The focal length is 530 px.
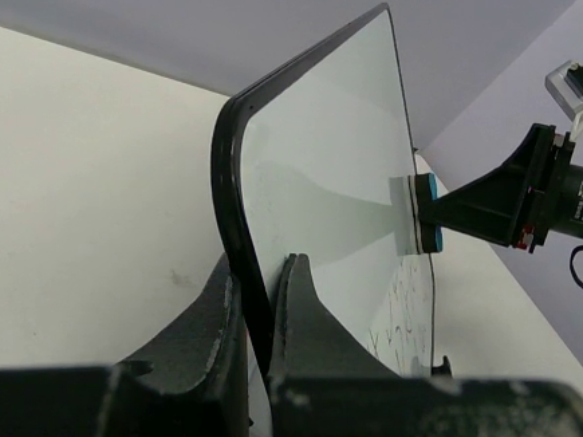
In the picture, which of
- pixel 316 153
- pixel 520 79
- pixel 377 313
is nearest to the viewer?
pixel 316 153

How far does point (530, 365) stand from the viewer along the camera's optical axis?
637mm

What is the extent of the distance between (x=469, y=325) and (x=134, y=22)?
50.0cm

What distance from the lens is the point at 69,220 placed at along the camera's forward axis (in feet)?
1.137

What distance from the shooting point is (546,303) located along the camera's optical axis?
0.830 m

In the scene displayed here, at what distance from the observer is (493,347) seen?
23.95 inches

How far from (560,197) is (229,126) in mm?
359

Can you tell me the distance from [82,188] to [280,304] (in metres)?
0.305

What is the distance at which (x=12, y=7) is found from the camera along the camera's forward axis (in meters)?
0.480

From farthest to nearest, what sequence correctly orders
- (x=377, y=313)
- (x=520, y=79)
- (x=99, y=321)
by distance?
(x=520, y=79)
(x=99, y=321)
(x=377, y=313)

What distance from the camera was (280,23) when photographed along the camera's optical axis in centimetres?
63.1

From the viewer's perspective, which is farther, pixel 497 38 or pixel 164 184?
pixel 497 38

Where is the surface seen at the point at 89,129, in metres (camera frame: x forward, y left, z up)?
(0.424, 0.164, 0.072)

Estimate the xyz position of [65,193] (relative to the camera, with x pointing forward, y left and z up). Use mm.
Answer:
(360, 156, 17)

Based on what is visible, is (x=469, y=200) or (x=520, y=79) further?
(x=520, y=79)

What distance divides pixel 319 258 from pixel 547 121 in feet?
2.633

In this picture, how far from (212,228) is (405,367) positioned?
0.190 metres

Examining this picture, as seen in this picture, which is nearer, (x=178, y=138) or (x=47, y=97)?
(x=47, y=97)

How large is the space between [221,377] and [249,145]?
0.070 m

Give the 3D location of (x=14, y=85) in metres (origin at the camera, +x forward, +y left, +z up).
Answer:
(0.402, 0.215, 0.103)

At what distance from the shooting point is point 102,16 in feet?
1.731

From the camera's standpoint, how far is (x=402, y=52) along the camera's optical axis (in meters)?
0.762

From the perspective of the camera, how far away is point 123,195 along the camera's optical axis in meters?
0.395
